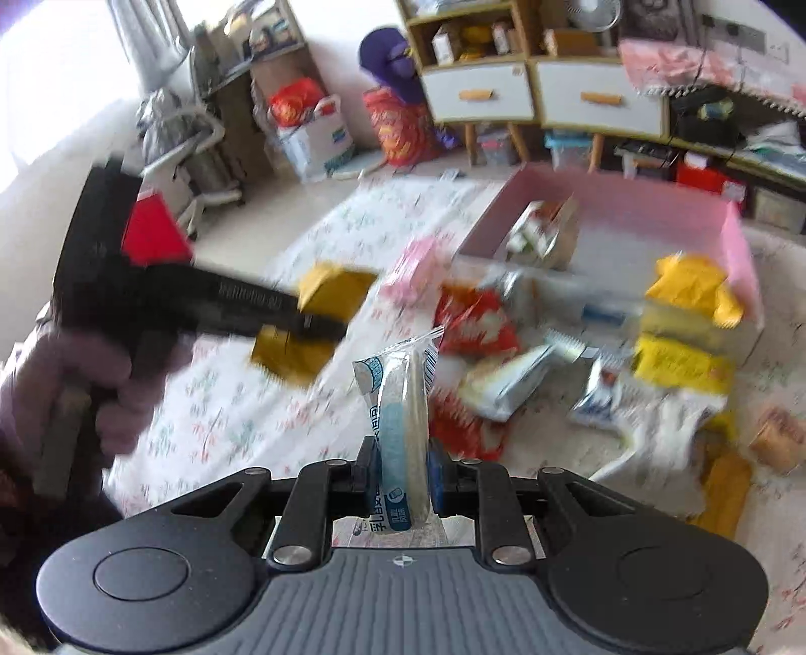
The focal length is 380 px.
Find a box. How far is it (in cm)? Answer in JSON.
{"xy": [633, 223], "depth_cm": 32.6}
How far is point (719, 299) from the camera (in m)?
0.179
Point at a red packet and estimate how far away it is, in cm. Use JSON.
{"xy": [479, 328], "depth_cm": 26.1}
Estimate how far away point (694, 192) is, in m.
0.271
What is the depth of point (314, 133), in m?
1.428
